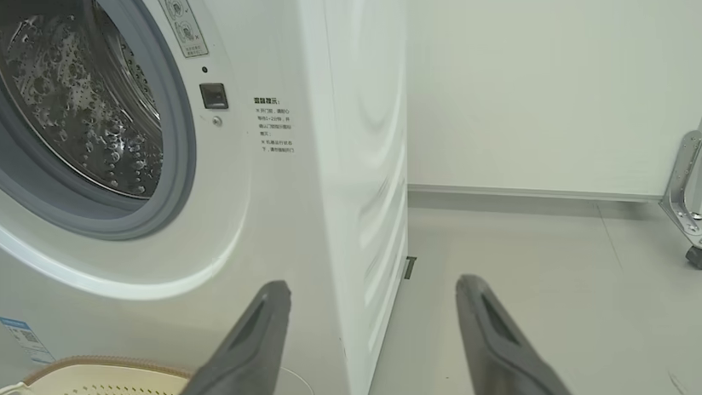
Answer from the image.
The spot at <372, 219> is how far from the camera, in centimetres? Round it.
Roughly 54 centimetres.

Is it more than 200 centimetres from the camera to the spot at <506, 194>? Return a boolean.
False

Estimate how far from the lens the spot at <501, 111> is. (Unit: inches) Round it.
Roughly 37 inches.

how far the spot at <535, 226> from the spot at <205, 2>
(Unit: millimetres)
Roughly 876 millimetres.

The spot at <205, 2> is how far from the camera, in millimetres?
Roughly 323 millimetres.

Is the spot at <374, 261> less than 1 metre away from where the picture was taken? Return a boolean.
True

